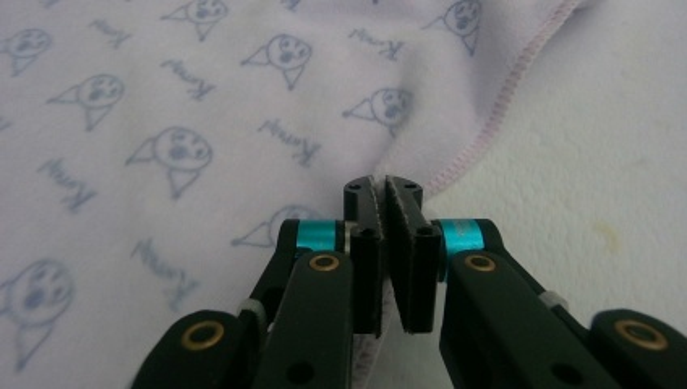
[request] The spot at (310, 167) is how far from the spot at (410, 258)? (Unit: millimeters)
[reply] roughly 61 millimeters
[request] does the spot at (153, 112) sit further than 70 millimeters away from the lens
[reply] yes
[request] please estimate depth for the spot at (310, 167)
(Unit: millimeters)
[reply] roughly 126 millimeters
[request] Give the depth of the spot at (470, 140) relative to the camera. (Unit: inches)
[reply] roughly 5.0 inches
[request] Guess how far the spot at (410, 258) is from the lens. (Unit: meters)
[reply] roughly 0.076 meters
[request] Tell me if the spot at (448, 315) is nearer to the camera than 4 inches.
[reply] yes
